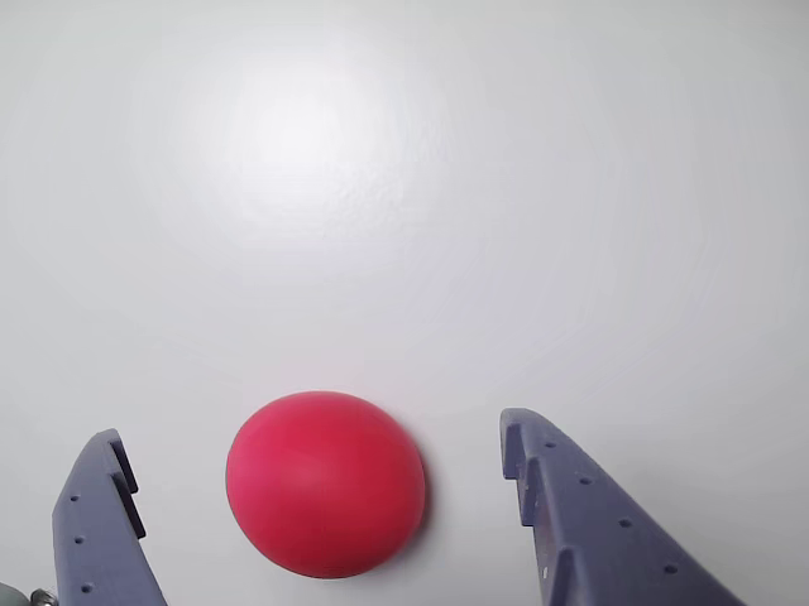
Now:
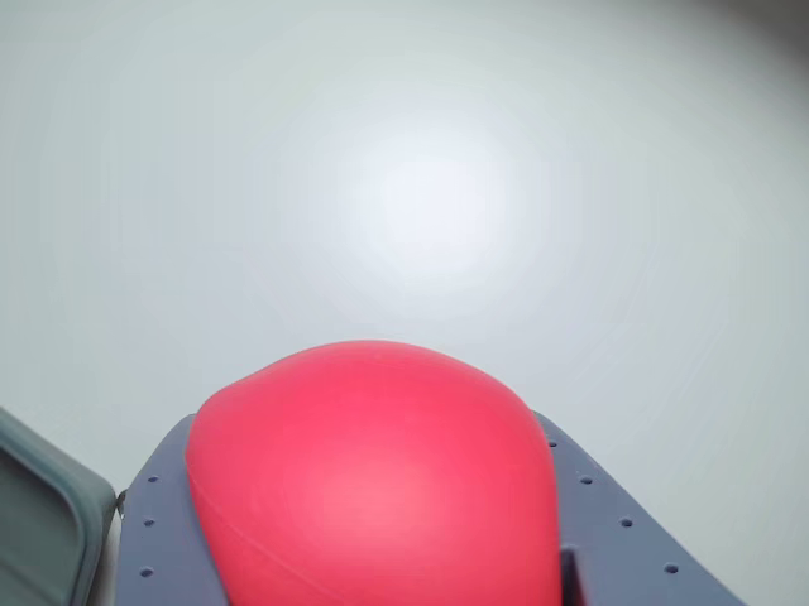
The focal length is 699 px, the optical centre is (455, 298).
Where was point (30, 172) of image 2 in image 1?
out of view
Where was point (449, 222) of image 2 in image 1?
[201, 177]
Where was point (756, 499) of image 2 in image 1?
[702, 374]
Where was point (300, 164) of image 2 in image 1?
[46, 183]
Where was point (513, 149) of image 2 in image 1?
[249, 63]
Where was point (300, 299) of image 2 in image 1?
[86, 327]
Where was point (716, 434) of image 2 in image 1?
[617, 311]
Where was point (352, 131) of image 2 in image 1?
[82, 124]
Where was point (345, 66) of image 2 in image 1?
[63, 59]
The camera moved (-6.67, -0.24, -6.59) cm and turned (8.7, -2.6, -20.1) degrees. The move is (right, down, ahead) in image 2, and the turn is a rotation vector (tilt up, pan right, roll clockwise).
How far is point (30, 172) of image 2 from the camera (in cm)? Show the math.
In image 1: out of view, so can't triangulate
Estimated depth ≈ 31.6 cm
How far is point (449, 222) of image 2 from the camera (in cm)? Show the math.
In image 1: (201, 177)
Lens distortion: too large to triangulate
Estimated depth ≈ 31.9 cm
